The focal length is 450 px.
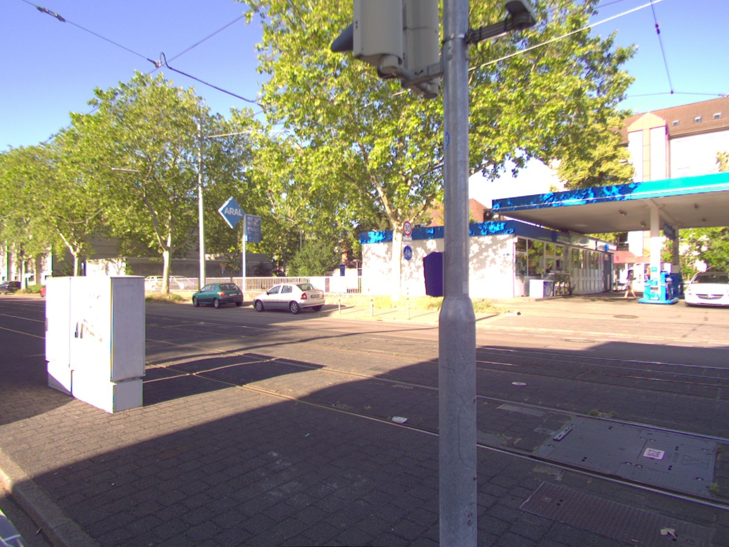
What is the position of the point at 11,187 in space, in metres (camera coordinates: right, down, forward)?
(-31.21, -7.36, 38.17)

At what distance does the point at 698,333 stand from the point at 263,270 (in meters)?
46.4

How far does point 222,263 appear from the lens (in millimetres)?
52658

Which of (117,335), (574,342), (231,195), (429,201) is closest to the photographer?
(117,335)

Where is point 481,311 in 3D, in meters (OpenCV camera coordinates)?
(4.65, 1.47, 18.47)

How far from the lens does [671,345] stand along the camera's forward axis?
10.4 metres

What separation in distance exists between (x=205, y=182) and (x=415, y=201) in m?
22.1

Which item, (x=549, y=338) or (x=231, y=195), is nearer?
(x=549, y=338)

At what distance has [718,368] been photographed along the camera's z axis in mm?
7121

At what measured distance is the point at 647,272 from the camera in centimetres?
5175

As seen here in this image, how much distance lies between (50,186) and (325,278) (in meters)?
25.8

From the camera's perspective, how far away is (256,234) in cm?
3196

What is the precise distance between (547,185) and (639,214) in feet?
128

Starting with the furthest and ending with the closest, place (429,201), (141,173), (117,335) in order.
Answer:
(141,173)
(429,201)
(117,335)

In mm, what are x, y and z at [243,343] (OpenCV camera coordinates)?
(-2633, 1465, 9669)

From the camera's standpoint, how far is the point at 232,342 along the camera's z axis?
32.1 ft

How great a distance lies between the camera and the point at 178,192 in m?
36.0

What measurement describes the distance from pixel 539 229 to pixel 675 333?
46.1 ft

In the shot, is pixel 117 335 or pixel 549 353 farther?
pixel 549 353

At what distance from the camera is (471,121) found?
1948mm

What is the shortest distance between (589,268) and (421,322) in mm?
24220

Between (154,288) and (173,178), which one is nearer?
(173,178)

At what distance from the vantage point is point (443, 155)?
186 centimetres
